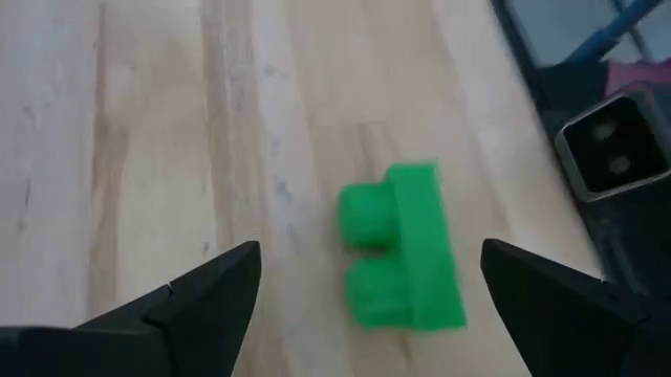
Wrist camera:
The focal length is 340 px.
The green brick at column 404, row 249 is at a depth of 12.3 centimeters.
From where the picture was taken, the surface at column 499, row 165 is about 18.0 centimeters away.
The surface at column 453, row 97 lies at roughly 19.1 centimeters from the camera.
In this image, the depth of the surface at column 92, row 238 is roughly 13.1 centimeters.
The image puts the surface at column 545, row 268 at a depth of 8.1 centimeters.
